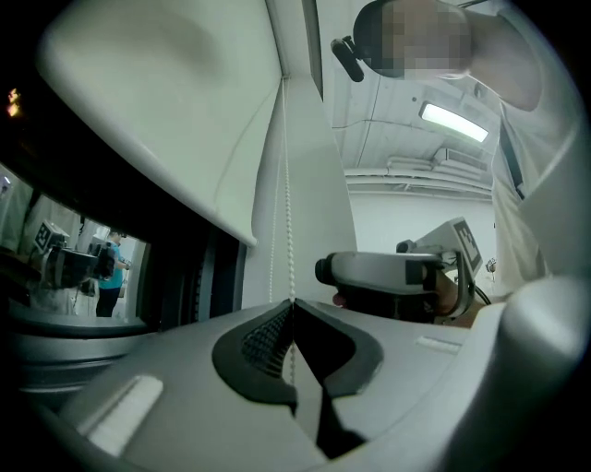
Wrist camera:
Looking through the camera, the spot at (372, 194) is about 79.4 inches away.
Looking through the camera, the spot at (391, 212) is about 74.4 inches away.
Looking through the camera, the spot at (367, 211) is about 77.2 inches away.
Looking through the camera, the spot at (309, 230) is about 10.9 inches away.
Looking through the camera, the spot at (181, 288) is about 7.3 inches away.
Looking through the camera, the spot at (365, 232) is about 74.1 inches away.
